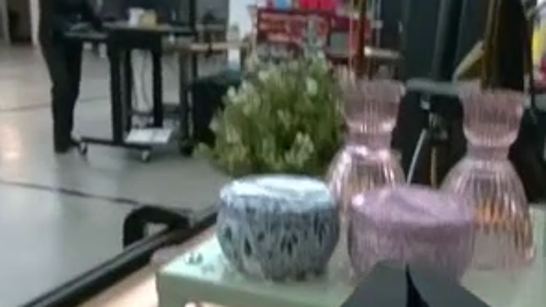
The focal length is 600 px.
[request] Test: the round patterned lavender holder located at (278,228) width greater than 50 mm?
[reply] Yes.
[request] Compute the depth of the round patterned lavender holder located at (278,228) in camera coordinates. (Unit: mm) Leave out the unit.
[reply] 314
